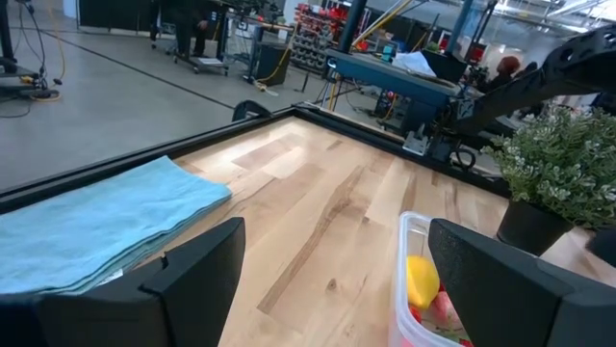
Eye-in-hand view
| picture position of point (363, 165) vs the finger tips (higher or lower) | higher |
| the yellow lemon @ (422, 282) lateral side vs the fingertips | right |
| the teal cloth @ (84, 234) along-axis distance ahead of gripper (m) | 0.151 |
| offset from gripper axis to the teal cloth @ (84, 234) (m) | left by 0.218, then down by 0.091 |
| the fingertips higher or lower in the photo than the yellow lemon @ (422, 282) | higher |
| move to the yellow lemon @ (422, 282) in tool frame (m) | right by 0.096, then down by 0.141, then forward by 0.149 |
